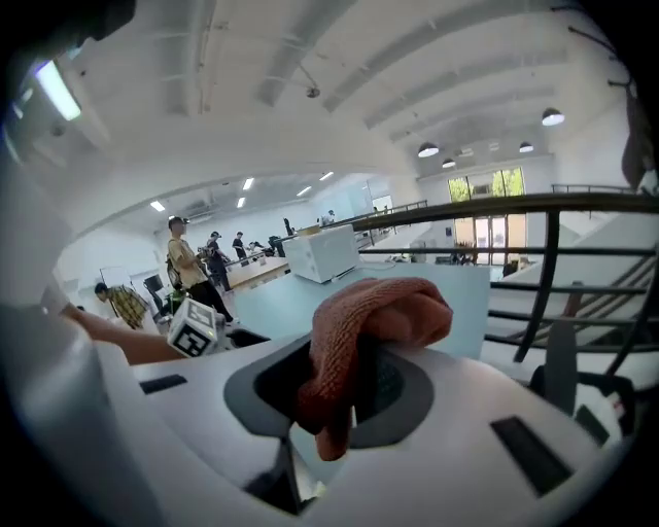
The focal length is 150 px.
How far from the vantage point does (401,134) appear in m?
3.95

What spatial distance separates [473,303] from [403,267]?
0.42 meters

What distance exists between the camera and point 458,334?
0.29 meters

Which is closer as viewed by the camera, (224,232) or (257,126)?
(257,126)

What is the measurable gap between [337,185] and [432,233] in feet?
13.87

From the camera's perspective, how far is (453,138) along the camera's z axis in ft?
11.39

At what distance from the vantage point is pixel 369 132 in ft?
12.41

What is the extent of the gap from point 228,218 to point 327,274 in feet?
19.73

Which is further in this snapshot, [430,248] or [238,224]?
[238,224]

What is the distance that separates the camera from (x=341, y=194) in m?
5.57

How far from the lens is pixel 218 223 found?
4.97 m

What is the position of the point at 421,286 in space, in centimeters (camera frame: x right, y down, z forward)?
(5.8, 1.8, 9.4)

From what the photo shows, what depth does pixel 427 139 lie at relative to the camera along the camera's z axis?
12.850 feet

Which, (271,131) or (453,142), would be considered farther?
(453,142)

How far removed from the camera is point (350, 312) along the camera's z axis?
81 millimetres

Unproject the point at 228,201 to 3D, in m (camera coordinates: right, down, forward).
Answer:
(-3.922, -2.171, 4.998)

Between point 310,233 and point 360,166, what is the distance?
12.121 feet
